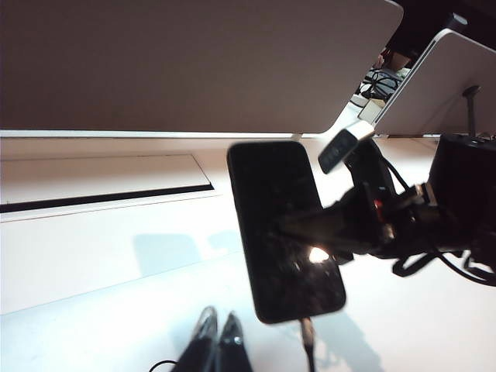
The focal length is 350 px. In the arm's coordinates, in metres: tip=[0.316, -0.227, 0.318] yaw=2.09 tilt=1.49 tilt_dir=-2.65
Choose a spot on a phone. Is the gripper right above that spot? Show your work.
Phone: pixel (295, 277)
Going straight down, the gripper lands: below the image
Error right in the image ≈ 0.089 m
Error up in the image ≈ 0.143 m
Image right, in the arm's axes = (cos(yaw), sin(yaw)) = (cos(2.09), sin(2.09)) = (-0.496, 0.868)
Image up, in the arm's axes = (-sin(yaw), cos(yaw)) = (-0.868, -0.496)
Move = error right · image right + error up · image up = 0.089 · (-0.496, 0.868) + 0.143 · (-0.868, -0.496) = (-0.168, 0.006) m
New position = tip + move = (0.316, -0.227) + (-0.168, 0.006) = (0.148, -0.221) m
Length of the move = √((-0.168)² + 0.006²) = 0.168 m
Lined up (within 0.02 m)? 0.168 ≥ 0.02, so no
